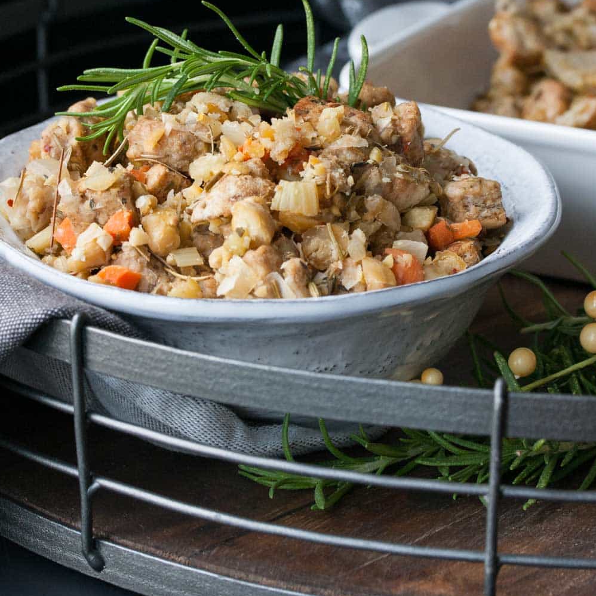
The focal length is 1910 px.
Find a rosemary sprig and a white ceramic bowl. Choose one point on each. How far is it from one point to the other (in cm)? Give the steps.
Rosemary sprig: at (207, 75), depth ~ 62.0 cm
White ceramic bowl: at (309, 322), depth ~ 54.6 cm
Offset across the image ~ 8.2 cm
Depth offset = 62.0 - 54.6 = 7.4 cm
Distance = sqrt(offset across the image**2 + depth offset**2) = sqrt(8.2**2 + 7.4**2) = 11.0 cm
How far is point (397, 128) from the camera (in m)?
0.608
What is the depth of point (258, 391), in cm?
52.1
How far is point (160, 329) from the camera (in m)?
0.563
